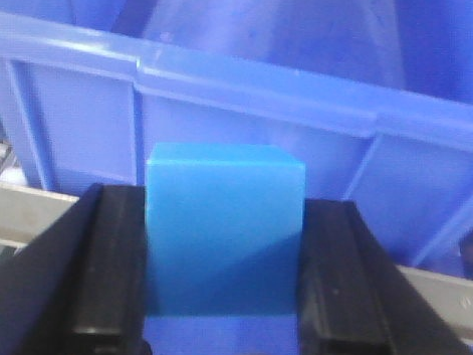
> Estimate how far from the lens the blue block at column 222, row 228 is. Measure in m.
around 0.105 m
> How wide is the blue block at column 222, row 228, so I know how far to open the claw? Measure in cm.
around 3.3 cm
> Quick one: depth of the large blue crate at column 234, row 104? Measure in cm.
around 26.2 cm
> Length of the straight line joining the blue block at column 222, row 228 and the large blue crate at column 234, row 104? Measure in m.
around 0.161 m
